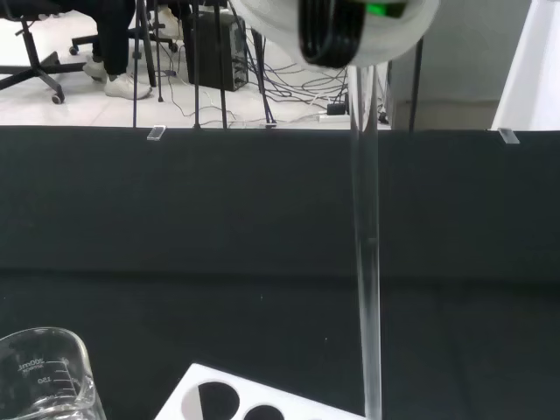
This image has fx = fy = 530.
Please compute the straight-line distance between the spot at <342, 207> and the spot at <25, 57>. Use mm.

3240mm

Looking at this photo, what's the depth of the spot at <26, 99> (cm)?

291.0cm

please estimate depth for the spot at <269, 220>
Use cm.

58.3cm

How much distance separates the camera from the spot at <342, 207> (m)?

0.603m

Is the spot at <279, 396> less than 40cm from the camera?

yes

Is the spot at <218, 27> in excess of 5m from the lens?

no

